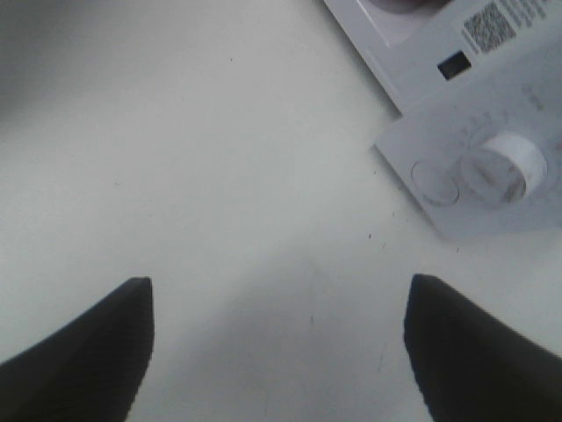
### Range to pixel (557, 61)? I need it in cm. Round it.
The depth is 18cm.

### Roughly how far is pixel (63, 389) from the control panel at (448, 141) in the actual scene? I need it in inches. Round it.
Straight line: 9in.

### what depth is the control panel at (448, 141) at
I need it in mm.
About 260mm.

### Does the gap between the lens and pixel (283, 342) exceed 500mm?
no

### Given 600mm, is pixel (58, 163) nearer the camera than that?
yes

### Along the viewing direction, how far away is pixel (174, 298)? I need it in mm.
Close to 274mm.

